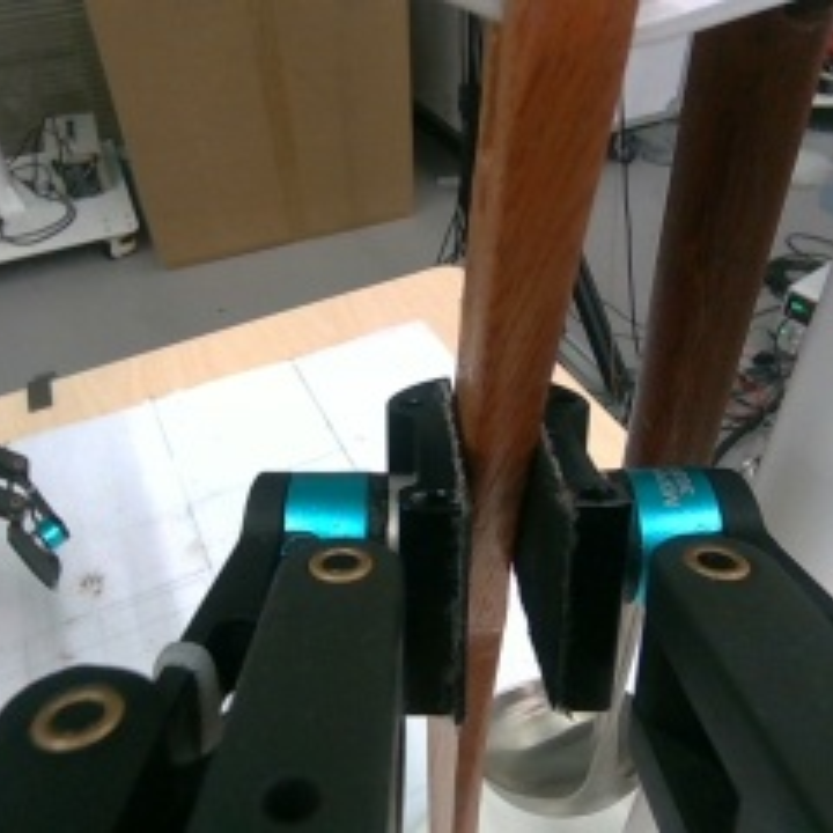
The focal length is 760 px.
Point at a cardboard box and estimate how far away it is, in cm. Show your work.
Pixel: (258, 105)
Opposite edges: (123, 133), (411, 133)
Span in the image = 411 - 123 = 288 px
True span: about 74.4 cm
Distance = focal length * true span / span in the image = 760 * 74.4 / 288 = 196.3 cm
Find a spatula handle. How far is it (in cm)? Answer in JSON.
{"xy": [525, 223], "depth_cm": 7.2}
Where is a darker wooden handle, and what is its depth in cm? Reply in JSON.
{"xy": [727, 223], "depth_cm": 11.2}
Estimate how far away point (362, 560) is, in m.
0.069
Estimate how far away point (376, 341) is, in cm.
71.3
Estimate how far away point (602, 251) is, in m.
2.067
